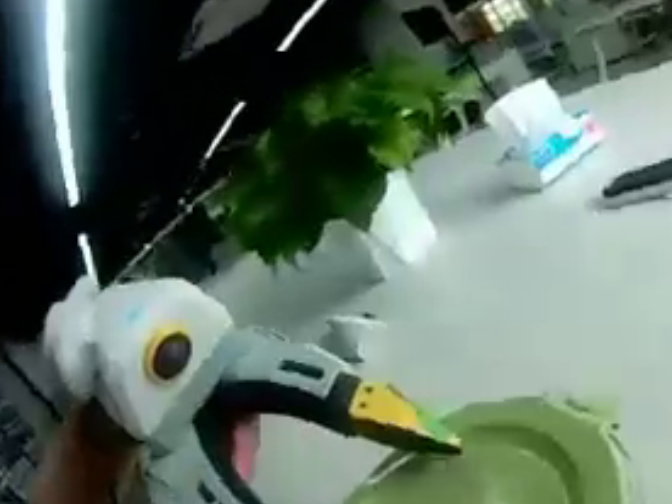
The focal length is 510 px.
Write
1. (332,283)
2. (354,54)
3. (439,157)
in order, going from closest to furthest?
(332,283) < (439,157) < (354,54)

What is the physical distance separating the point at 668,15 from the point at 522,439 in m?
4.173

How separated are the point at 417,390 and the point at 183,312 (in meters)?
0.283

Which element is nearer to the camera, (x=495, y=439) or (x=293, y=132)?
(x=495, y=439)

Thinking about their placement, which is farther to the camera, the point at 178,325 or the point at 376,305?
the point at 376,305

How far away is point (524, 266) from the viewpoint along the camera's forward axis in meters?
0.507

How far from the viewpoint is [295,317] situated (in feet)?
3.299

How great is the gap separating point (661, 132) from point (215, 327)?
1.996ft

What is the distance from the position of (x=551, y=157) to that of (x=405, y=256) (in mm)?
257

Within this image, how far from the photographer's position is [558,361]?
341 mm

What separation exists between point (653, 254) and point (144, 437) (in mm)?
387

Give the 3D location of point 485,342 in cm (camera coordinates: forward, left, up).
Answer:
(43.6, -13.1, -8.0)

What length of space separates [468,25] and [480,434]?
17.464 feet

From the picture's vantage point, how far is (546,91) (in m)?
0.709

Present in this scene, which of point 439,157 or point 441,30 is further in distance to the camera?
point 441,30

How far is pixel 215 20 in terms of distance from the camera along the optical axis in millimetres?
3826

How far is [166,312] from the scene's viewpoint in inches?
8.83

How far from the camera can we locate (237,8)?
3.841 meters

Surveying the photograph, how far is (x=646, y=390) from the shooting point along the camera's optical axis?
256 mm

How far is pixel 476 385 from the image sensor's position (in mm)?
391

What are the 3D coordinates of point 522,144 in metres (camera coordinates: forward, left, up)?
(0.682, -0.251, 0.156)

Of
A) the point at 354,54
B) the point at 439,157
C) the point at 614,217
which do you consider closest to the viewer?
the point at 614,217

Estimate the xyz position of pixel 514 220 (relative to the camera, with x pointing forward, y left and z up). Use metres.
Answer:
(0.640, -0.229, 0.044)
